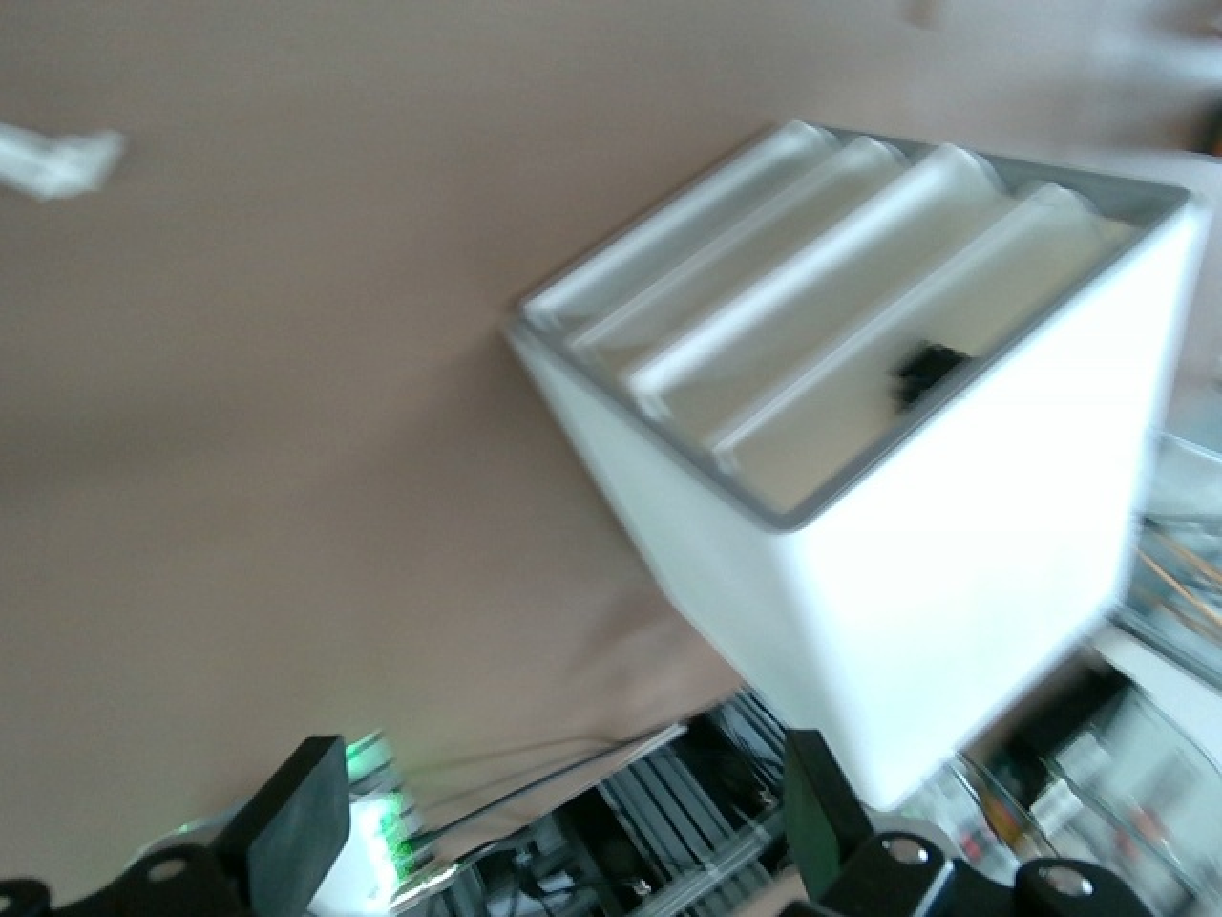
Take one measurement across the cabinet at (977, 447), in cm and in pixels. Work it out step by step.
True span ≈ 43.9 cm
Opposite edges: (725, 164), (1116, 603)
Span in the image = √((1116 − 725)² + (603 − 164)²) = 588 px
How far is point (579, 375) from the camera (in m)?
0.439
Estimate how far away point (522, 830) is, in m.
0.833
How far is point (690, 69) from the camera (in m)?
0.493
